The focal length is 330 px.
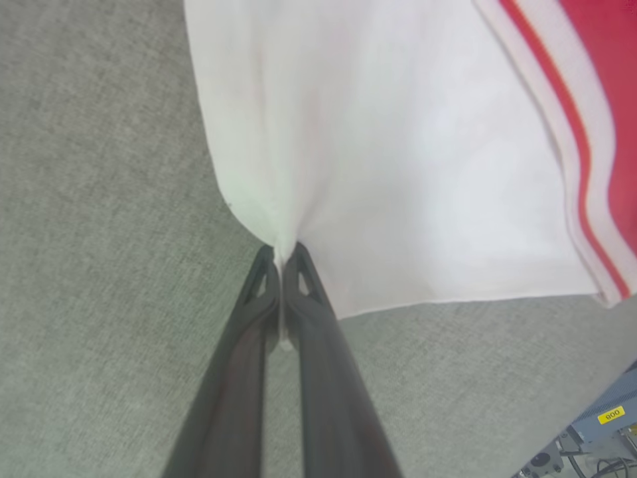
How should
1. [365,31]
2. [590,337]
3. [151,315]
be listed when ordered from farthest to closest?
[590,337] > [151,315] > [365,31]

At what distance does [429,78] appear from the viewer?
0.314ft

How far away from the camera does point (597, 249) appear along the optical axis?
0.374 feet

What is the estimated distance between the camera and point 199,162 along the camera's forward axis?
98 millimetres

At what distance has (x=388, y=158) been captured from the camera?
103 mm

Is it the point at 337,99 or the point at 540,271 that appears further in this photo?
the point at 540,271

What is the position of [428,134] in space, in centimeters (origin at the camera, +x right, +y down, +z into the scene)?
(3.4, -3.2, 10.1)

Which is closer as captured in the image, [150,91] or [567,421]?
[150,91]

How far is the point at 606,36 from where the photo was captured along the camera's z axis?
0.090m

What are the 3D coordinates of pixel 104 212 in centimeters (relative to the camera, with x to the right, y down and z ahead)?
(-7.1, -0.9, 10.3)

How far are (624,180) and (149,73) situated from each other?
153 mm

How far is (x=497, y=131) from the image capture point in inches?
4.02

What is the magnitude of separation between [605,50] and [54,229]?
18.2 cm

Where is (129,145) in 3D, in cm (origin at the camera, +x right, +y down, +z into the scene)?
(-5.9, -2.9, 9.6)

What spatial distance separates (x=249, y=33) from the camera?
0.088 metres

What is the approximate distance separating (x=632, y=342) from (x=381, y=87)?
0.156 m

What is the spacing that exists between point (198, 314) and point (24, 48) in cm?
10.0

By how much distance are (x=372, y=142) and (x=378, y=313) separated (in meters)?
0.060

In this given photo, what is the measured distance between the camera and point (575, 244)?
0.378 ft

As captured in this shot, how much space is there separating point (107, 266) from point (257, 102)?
7.6cm

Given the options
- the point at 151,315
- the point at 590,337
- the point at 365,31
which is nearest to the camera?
the point at 365,31

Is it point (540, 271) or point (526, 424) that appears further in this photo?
point (526, 424)

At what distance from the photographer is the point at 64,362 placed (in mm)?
122
